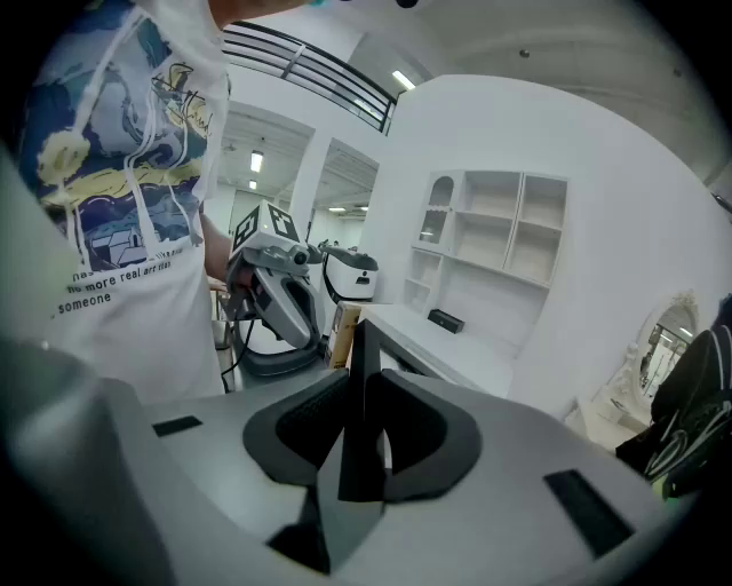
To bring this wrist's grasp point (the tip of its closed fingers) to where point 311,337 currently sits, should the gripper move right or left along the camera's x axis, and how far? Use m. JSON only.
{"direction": "left", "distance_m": 0.047}

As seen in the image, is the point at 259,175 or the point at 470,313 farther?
the point at 259,175

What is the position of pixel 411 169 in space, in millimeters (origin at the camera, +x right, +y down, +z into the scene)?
(487, -1323, 1655)

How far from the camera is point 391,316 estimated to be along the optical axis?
114.9 cm

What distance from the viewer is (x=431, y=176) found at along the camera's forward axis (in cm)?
118.8

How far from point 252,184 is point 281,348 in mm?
5081

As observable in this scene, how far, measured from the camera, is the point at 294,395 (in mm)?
70

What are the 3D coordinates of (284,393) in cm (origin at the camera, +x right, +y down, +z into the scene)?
(-3.9, 4.9, 7.1)

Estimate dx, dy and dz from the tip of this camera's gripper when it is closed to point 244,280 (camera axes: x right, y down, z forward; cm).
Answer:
(-13.1, -6.3, 6.4)

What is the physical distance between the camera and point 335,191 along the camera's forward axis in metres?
3.77

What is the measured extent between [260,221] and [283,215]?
0.184 feet

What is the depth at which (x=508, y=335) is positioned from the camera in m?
0.96

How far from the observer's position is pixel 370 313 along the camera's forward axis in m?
1.14

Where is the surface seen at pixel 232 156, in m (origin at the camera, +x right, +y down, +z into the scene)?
(-2.816, -2.806, 2.527)

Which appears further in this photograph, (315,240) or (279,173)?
(315,240)

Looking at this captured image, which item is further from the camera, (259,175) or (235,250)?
(259,175)

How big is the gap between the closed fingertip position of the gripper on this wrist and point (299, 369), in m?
1.47

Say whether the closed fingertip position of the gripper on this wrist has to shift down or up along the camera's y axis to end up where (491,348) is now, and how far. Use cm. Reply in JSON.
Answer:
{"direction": "down", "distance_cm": 35.2}

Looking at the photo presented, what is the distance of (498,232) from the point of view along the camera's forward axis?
40.84 inches

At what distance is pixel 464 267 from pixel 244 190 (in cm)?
607.8

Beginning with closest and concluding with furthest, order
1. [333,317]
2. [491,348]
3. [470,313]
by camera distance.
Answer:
[491,348]
[470,313]
[333,317]

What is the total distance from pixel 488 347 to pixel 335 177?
364.4 centimetres

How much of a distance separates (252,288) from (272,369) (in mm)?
1281

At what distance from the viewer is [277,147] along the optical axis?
225.2 centimetres

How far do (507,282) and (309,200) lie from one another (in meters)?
2.01

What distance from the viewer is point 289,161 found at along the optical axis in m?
2.77

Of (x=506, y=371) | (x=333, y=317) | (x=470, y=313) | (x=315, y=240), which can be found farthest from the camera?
(x=315, y=240)
